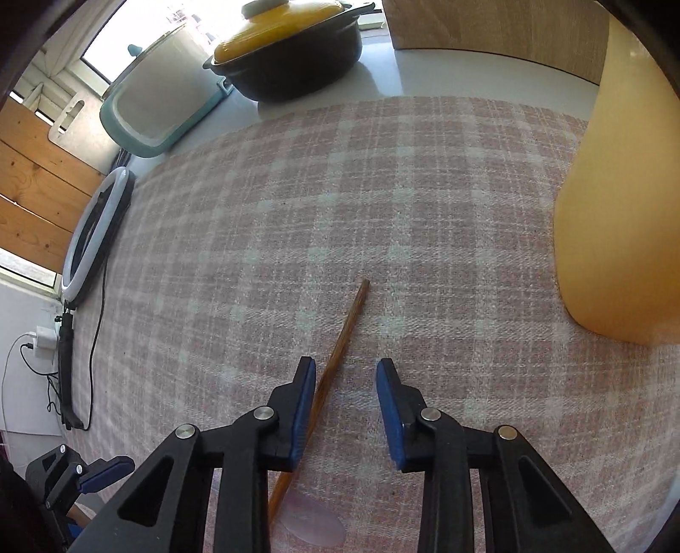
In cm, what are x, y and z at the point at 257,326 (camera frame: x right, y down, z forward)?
(-5.1, 1.9, 15.2)

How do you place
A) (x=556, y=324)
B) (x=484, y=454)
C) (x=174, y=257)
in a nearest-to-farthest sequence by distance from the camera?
(x=484, y=454) < (x=556, y=324) < (x=174, y=257)

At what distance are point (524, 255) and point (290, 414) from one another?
0.448ft

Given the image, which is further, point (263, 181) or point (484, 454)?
point (263, 181)

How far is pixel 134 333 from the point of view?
0.633 feet

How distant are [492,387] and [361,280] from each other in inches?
3.49

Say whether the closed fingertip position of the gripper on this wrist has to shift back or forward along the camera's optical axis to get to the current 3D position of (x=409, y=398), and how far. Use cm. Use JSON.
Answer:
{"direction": "back", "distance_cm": 4.3}

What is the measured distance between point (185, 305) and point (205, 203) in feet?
0.302

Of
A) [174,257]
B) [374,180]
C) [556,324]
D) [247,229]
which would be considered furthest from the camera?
[174,257]

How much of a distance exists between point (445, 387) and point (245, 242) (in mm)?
154

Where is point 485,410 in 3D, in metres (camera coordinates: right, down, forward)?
(0.070, 0.056, 0.105)

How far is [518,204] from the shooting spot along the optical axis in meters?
0.123

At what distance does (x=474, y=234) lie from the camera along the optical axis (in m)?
0.127

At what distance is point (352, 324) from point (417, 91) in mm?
204

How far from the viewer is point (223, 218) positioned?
0.609ft

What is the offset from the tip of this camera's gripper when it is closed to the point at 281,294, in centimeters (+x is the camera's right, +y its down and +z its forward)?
(-3.7, -3.7, 2.3)

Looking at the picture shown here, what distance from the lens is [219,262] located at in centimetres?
17.4

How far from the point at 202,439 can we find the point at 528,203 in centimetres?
19.5

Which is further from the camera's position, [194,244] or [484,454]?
[194,244]

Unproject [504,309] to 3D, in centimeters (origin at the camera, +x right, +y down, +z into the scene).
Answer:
(8.2, 0.7, 11.4)

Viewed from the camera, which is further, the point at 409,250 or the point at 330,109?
the point at 330,109

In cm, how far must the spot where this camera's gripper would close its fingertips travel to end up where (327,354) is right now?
1.2

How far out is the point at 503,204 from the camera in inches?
4.94

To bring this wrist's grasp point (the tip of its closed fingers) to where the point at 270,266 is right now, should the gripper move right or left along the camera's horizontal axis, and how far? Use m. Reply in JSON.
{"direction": "left", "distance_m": 0.046}

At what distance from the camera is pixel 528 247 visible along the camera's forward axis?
0.380 feet

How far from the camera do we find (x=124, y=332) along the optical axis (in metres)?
0.201

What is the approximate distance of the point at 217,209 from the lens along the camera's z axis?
0.191m
